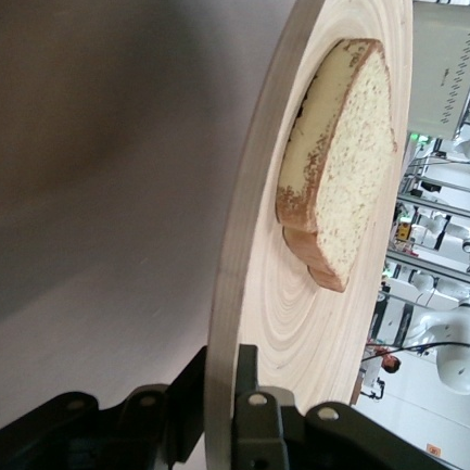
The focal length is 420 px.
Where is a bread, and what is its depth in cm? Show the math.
Pixel: (350, 168)
Opposite edges: (298, 259), (381, 44)
Size in pixels = sqrt((381 - 298)**2 + (259 - 44)**2) = 230 px
Physical size ~ 9.4 cm
Distance = focal length * physical size / size in pixels = 420 * 9.4 / 230 = 17.2 cm
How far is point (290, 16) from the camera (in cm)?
12.0
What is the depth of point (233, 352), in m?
0.11
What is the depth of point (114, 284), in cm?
24.9
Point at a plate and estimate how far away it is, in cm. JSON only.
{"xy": [301, 331], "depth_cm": 22.4}
